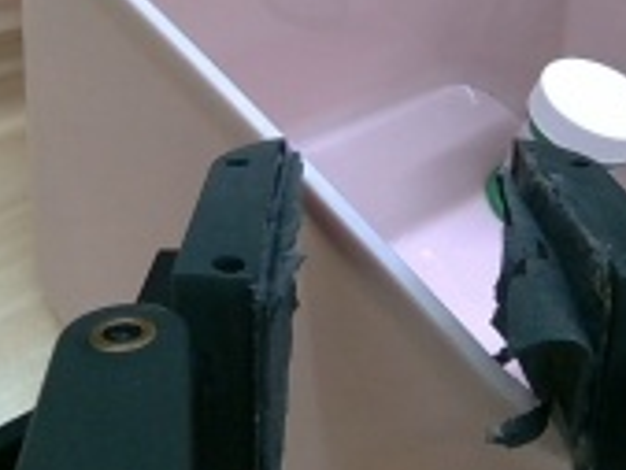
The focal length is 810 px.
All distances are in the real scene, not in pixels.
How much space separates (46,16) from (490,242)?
0.610 feet

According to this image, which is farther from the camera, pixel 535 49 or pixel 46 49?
pixel 535 49

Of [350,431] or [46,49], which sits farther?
[46,49]

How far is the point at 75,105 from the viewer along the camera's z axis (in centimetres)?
15.4

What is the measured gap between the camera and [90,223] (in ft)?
0.576

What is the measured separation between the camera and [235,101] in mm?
99

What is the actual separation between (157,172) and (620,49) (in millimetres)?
218

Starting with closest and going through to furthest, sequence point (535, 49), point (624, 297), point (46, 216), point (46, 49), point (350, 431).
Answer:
point (624, 297)
point (350, 431)
point (46, 49)
point (46, 216)
point (535, 49)

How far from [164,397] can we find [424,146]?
0.262 m

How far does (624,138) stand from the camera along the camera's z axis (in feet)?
0.820

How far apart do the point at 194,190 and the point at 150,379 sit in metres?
0.062

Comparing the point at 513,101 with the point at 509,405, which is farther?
the point at 513,101

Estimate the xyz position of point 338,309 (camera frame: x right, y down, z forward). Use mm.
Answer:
(3, 9, 98)

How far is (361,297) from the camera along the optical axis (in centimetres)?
9.3

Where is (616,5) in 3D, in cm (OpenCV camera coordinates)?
(11.1, -8.4, 28.5)

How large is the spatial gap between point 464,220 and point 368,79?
0.206 feet

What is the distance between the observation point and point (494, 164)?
317 millimetres

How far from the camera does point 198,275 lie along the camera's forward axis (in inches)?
2.86

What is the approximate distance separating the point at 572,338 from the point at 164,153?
0.238 feet

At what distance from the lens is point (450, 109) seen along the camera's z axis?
0.333 meters

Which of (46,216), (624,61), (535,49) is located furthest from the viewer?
(535,49)

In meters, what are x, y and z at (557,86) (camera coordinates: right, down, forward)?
(0.081, -0.049, 0.260)

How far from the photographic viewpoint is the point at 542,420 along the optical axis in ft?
0.263
